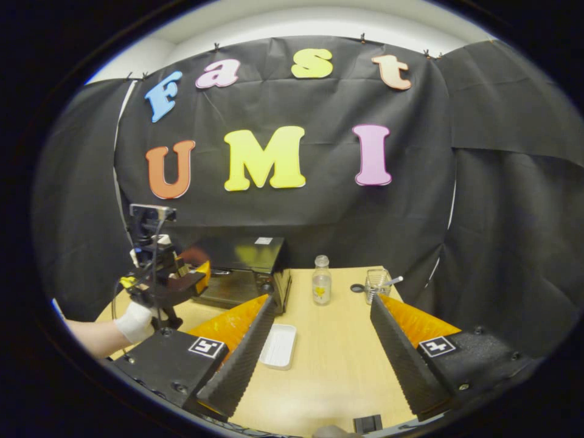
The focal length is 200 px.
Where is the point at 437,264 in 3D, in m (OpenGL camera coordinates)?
(0.789, -0.284, -0.828)

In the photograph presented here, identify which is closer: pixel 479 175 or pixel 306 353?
pixel 306 353

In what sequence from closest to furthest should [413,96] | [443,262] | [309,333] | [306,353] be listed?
[306,353] < [309,333] < [413,96] < [443,262]

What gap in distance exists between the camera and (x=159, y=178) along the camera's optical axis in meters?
0.834

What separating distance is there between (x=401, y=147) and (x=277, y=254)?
28.50 inches

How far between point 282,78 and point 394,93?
20.98 inches

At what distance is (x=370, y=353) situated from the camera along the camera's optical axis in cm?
34.2

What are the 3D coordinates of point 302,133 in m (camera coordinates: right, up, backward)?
(0.035, 0.412, -0.756)

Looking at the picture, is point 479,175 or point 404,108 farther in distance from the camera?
point 404,108

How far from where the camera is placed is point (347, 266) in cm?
87.6

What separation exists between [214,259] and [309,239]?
0.444m

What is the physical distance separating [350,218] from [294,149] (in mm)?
411

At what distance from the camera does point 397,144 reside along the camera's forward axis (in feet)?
2.330

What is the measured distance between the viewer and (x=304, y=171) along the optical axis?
2.600 ft

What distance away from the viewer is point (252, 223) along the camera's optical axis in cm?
86.2

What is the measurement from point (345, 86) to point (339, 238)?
0.810 m

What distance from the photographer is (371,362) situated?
30.9cm

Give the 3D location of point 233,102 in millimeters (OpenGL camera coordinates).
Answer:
(-291, 602, -716)

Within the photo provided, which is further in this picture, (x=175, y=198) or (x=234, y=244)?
(x=175, y=198)

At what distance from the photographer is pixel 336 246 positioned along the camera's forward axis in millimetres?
854

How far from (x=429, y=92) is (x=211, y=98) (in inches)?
42.92

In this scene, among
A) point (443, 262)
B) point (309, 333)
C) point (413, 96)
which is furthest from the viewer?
point (443, 262)

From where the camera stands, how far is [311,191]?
2.649 feet
